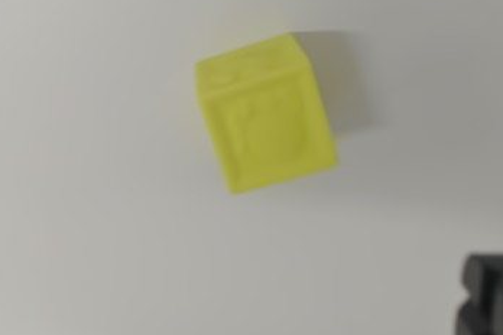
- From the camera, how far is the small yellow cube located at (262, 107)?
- From where the picture was taken, the small yellow cube located at (262, 107) is about 34.0 cm away.
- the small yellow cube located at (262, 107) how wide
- A gripper closing on the small yellow cube located at (262, 107) needs an opening of about 5.4 cm.
